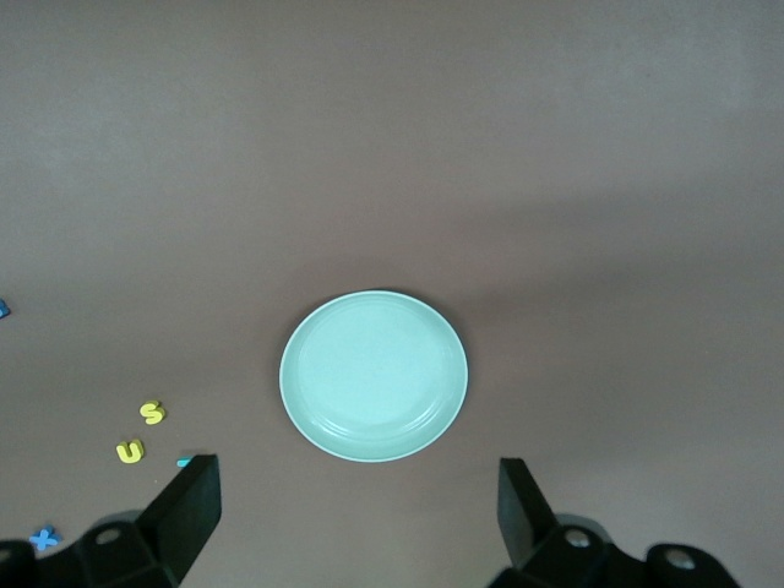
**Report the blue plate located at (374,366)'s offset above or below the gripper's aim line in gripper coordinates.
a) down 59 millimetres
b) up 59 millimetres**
a

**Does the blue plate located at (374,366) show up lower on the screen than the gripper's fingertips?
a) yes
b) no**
b

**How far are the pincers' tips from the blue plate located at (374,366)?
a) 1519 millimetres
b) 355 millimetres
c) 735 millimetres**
b

